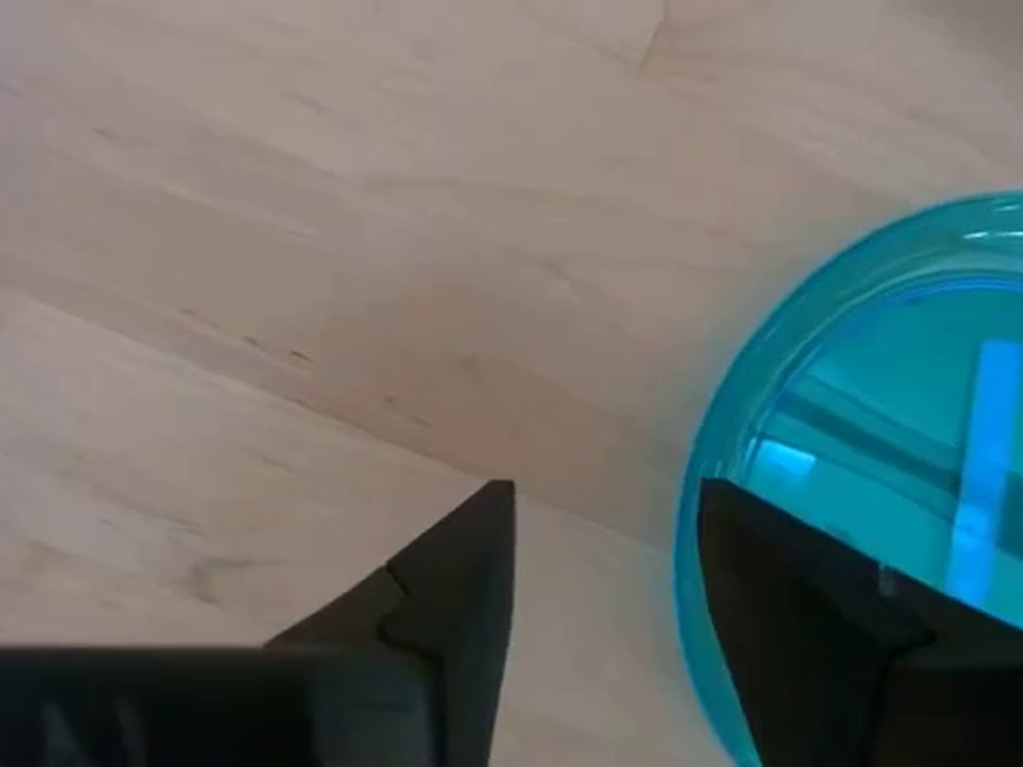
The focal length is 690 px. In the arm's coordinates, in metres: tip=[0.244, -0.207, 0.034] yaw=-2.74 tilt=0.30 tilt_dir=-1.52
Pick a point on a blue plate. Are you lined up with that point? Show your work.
Blue plate: at (964, 408)
Where the gripper would land: (559, 454)
Offset right in the image ~ 0.101 m
Offset up in the image ~ 0.009 m
Image right, in the arm's axes = (cos(yaw), sin(yaw)) = (cos(-2.74), sin(-2.74)) = (-0.920, -0.391)
Image up, in the arm's axes = (-sin(yaw), cos(yaw)) = (0.391, -0.920)
Move = offset right * image right + offset up * image up = 0.101 * (-0.920, -0.391) + 0.009 * (0.391, -0.920) = (-0.089, -0.048) m
Target = tip + move = (0.244, -0.207) + (-0.089, -0.048) = (0.155, -0.255) m
Length of the move = sqrt((-0.089)**2 + (-0.048)**2) = 0.101 m
Lined up (within 0.02 m)? 0.101 >= 0.02, so no
